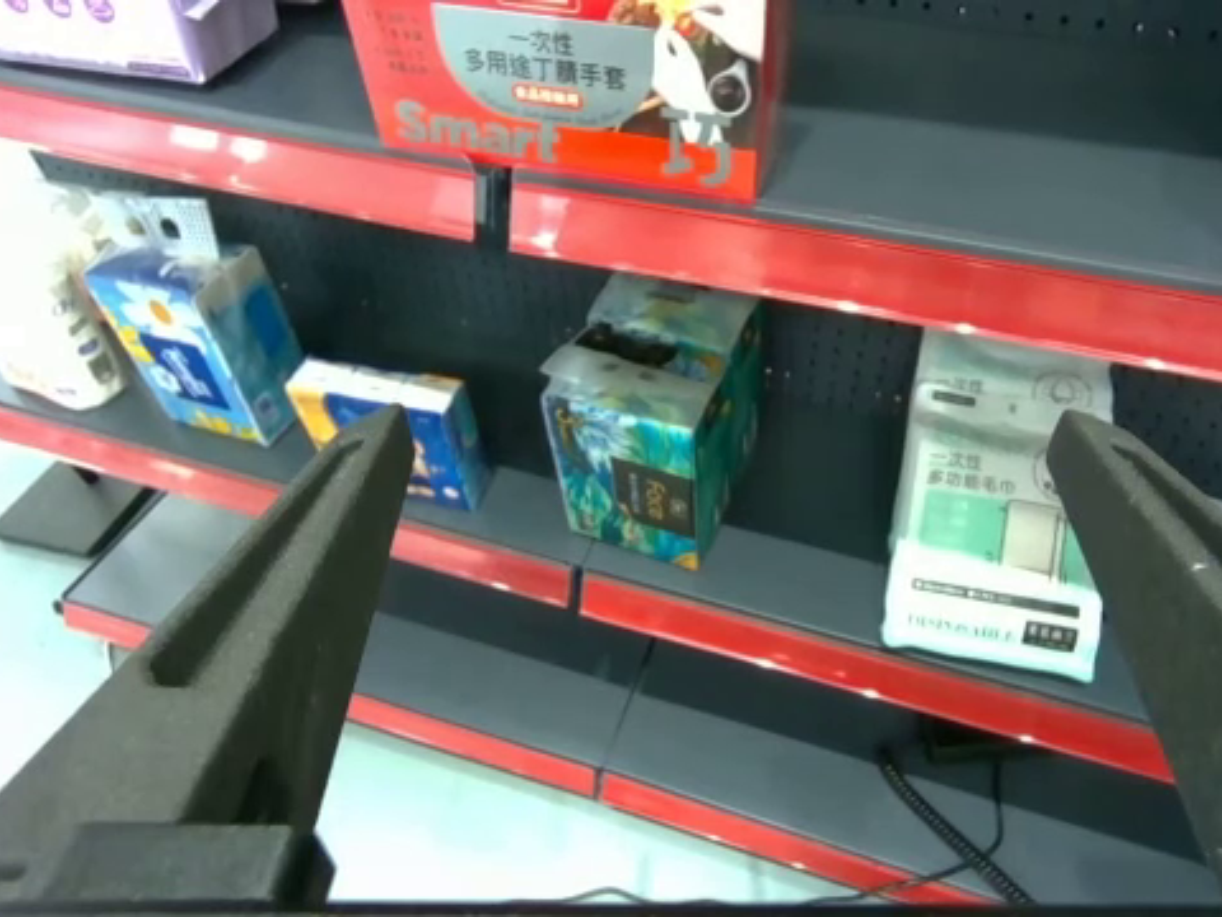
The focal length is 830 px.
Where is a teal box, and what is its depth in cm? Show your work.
Location: (192, 309)
Endpoints: (159, 250), (276, 435)
Apparent size = sqrt((276 - 159)**2 + (435 - 250)**2) = 219 px
Actual size ~ 19.4 cm
Depth = focal length * actual size / apparent size = 830 * 19.4 / 219 = 73.5 cm
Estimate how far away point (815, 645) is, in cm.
69.6
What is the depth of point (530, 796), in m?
1.090
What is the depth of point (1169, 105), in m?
0.526
